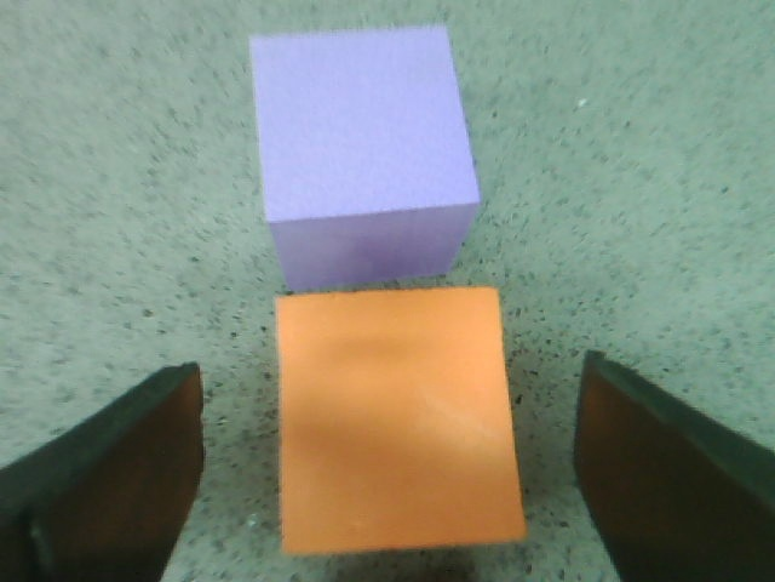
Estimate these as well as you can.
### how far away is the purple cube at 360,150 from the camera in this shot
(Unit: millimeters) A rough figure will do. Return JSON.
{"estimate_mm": 170}

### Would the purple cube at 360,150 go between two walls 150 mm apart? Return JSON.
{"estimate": true}

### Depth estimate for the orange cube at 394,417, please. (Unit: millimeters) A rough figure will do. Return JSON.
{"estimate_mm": 146}

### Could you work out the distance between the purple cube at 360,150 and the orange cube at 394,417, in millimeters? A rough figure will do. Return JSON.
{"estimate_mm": 75}

